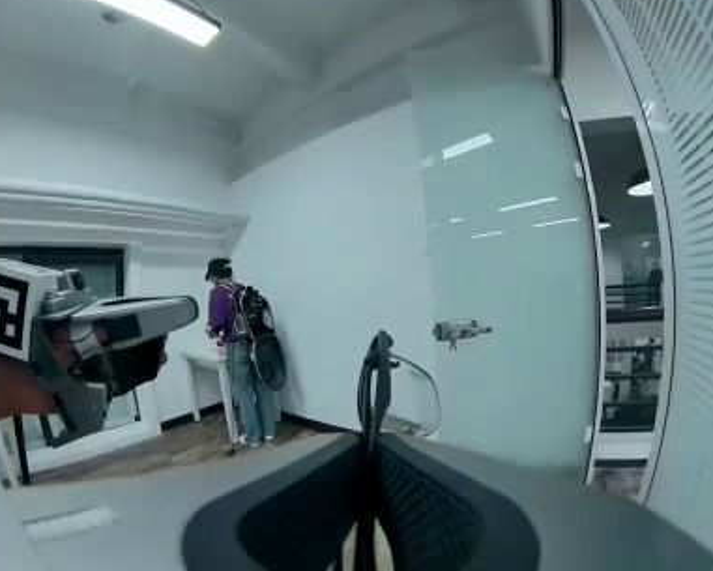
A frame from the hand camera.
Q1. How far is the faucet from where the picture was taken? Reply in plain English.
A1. This photo doesn't show any faucet.

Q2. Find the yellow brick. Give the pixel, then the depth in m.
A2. I don't see a yellow brick.

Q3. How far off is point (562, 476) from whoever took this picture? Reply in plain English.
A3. It's 1.13 m away.

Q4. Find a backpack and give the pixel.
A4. (253, 313)

